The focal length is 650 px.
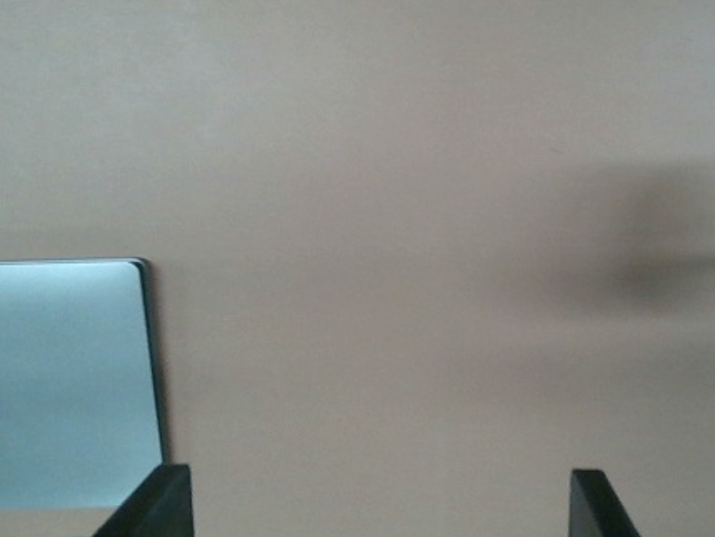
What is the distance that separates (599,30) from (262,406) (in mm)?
404

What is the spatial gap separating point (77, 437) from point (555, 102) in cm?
47.6

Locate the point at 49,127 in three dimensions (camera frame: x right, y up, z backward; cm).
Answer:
(-23.9, 11.1, -52.6)

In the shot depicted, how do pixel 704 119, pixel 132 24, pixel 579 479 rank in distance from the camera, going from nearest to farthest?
pixel 579 479 → pixel 704 119 → pixel 132 24

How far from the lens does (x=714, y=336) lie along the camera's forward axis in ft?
1.66

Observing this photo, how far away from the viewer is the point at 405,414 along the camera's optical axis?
0.54 meters

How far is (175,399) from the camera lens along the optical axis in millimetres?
559

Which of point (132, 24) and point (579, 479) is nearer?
point (579, 479)

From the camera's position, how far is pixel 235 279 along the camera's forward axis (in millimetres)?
535

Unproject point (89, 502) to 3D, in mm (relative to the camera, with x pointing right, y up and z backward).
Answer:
(-225, -198, -577)

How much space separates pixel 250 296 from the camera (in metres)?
0.54

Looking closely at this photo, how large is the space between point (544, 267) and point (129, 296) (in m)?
0.33

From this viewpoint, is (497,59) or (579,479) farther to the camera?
(497,59)

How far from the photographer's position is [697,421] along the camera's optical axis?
1.704ft

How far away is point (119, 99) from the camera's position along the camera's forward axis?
517mm

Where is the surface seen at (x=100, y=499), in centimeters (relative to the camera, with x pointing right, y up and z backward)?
(-21.5, -19.5, -57.5)

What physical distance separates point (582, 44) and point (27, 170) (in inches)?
17.53

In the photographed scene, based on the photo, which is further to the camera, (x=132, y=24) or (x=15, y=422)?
(x=15, y=422)

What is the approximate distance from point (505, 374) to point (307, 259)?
188 mm

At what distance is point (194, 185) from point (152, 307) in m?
0.11

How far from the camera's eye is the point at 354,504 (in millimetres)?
562

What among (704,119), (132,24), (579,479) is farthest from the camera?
(132,24)

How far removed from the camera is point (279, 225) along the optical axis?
1.716 feet
